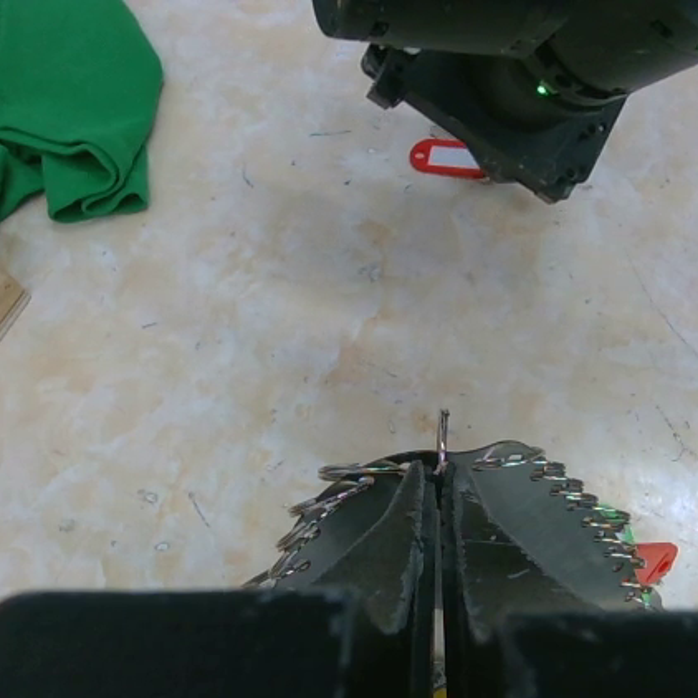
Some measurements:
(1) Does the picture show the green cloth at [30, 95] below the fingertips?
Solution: No
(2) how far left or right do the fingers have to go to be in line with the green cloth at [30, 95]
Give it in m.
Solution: 0.238 m left
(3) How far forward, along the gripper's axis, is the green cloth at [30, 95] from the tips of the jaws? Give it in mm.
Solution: Around 285 mm
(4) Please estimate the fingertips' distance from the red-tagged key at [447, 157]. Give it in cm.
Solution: Around 26.5 cm
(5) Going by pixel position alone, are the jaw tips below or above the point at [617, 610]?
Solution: Above
